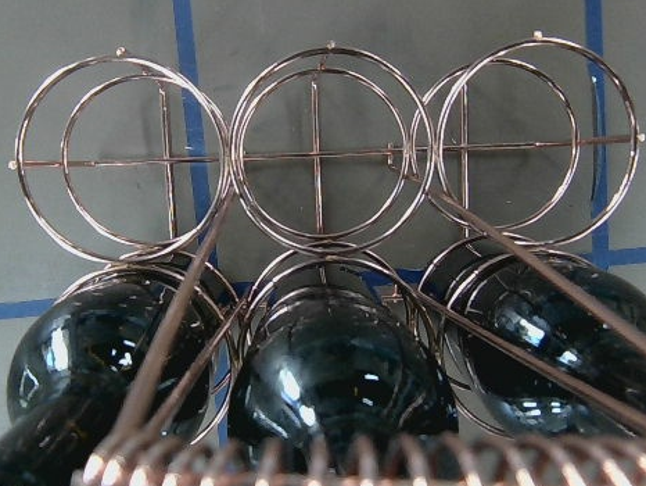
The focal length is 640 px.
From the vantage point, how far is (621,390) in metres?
0.19

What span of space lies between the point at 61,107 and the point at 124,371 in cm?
21.9

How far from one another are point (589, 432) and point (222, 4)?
0.29 meters

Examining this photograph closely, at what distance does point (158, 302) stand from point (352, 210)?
0.566 ft

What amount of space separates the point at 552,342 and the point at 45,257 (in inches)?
11.57

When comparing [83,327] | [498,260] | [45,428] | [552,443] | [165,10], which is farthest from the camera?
[165,10]

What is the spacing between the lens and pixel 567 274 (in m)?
0.24

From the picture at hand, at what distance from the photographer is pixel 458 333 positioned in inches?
10.82

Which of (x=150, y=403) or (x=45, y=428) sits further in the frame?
(x=150, y=403)

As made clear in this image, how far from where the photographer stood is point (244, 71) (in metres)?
0.37

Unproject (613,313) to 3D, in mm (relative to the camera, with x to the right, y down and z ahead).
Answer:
(100, 24, 222)

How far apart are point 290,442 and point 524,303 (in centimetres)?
11.8

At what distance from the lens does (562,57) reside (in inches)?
14.96

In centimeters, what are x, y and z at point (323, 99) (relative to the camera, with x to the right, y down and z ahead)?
(0.0, -8.5, 37.6)

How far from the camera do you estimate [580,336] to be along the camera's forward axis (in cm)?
21.7

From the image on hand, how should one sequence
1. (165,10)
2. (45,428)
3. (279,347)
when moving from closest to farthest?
(45,428)
(279,347)
(165,10)

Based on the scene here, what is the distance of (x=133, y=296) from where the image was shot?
0.24m

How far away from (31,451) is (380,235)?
26.7cm

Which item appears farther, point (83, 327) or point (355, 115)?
point (355, 115)

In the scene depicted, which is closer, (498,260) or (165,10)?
(498,260)

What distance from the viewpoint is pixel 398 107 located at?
0.38m

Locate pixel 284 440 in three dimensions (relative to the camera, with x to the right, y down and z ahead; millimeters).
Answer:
(-10, 51, 164)

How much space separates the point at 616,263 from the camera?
39.9cm
